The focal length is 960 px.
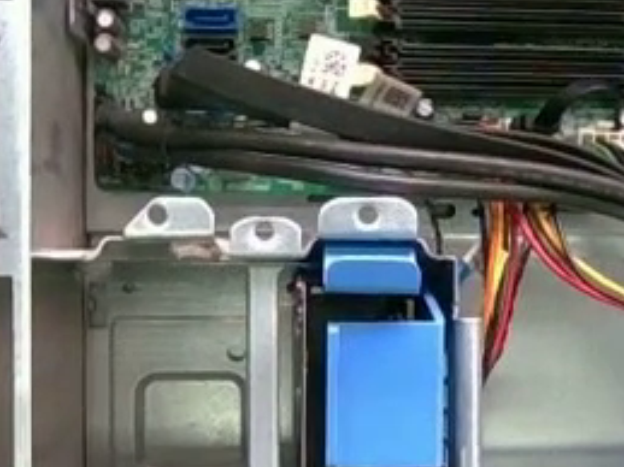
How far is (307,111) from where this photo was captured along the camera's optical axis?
239mm

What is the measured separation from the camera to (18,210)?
0.157 m

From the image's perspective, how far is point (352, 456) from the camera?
16.4 cm

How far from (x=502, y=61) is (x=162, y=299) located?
135 mm

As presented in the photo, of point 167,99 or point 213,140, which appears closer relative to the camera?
point 213,140

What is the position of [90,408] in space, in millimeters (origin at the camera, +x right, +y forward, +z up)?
(-72, 317, -58)

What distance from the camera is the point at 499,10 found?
0.997ft

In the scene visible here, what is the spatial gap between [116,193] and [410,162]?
0.374 feet

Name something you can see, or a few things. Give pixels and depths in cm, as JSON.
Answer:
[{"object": "disk", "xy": [384, 383], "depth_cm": 16.5}]

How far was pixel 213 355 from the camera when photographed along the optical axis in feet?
1.047

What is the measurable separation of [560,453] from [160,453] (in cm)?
13.6

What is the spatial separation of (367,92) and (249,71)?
0.104 feet

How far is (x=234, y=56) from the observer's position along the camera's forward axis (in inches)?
12.11

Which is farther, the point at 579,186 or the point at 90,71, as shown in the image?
the point at 90,71

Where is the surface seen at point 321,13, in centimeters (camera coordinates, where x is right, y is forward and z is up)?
(0.4, 31.0, 7.1)

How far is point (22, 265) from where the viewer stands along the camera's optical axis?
0.514 feet

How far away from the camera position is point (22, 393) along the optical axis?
15.7 centimetres

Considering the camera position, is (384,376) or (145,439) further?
(145,439)
